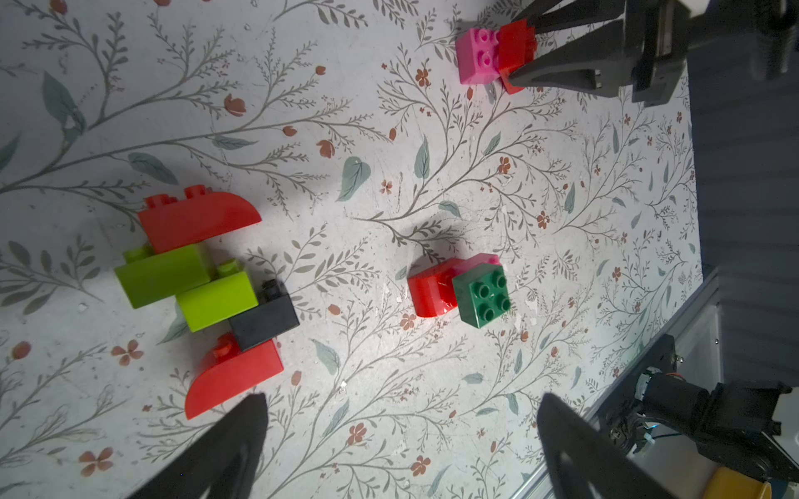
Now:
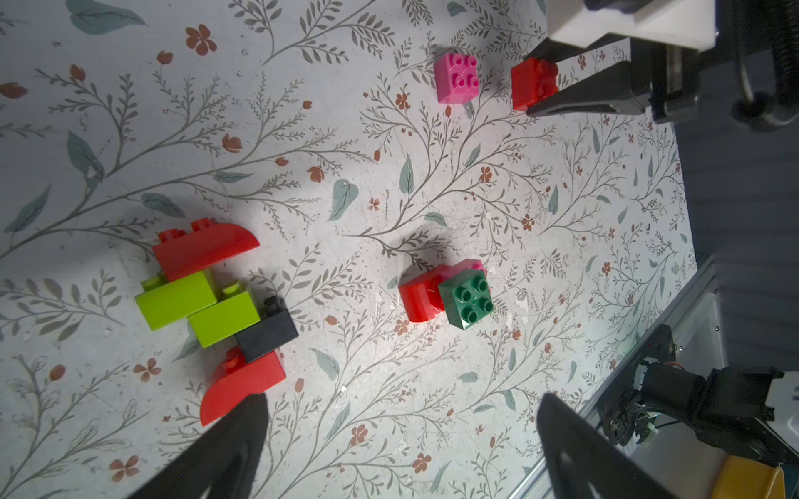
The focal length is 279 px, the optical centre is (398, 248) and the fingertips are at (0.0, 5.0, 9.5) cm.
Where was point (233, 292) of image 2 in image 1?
[229, 271]
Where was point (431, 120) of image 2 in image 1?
[451, 101]
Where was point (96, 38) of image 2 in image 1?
out of view
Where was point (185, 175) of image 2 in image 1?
[180, 136]
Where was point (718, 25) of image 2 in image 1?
out of view
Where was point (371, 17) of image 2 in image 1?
out of view
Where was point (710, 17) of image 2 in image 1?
out of view
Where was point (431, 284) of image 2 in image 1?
[443, 278]
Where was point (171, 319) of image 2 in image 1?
[156, 297]
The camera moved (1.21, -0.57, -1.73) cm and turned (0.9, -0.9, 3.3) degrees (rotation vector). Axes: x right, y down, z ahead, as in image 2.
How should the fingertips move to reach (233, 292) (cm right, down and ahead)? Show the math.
Same point in image 1: (229, 271)
Lens distortion: small
With the camera's turn undone = (229, 271) rotated by (-0.9, 0.9, -3.3) degrees = (236, 285)
Parallax in y = 285 - 292 = -7 px, too small to triangulate
Estimated depth ≈ 16.4 cm
Right of the camera ≈ -9.7 cm
Down from the camera ≈ 2.4 cm
From the fingertips = (right, down, depth) - fingertips = (-9.7, 2.4, 16.4) - (0.0, 5.0, 9.5) = (-9.7, -2.6, 6.9) cm
Would the fingertips close on that exact spot? no
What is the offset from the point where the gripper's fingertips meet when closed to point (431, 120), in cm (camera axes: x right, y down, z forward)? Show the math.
Same point in image 1: (451, 101)
Lens distortion: small
With the camera's turn undone = (451, 101) rotated by (-0.9, 0.9, -3.3) degrees = (447, 103)
Parallax in y = 103 - 120 = -17 px
Pixels from centre = 103 - 248 = -145 px
Depth = (focal length × move down - pixels from centre × move ahead) / parallax = (279 × (-0.57) - (-145) × (-1.73)) / (-17) = (-159.03 - 250.85) / (-17) = -409.88 / (-17) = 24.1 cm
Right of the camera ≈ 2.8 cm
Down from the camera ≈ -10.3 cm
From the fingertips = (right, down, depth) - fingertips = (2.8, -10.3, 24.1) - (0.0, 5.0, 9.5) = (2.8, -15.3, 14.6) cm
Would the fingertips close on that exact spot? no
